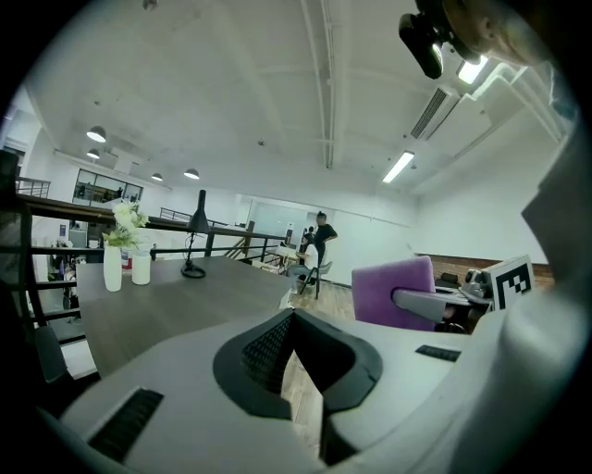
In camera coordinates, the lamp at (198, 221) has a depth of 2.2 feet.
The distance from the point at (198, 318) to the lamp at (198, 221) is 1.7 feet.
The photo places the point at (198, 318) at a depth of 1.3 feet.
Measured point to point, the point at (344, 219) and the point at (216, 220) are 15.2 feet apart.
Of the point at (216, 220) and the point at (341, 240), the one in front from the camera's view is the point at (341, 240).
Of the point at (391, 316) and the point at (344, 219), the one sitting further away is the point at (344, 219).
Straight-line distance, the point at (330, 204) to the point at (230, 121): 11.4 feet.
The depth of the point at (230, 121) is 8.8 feet.
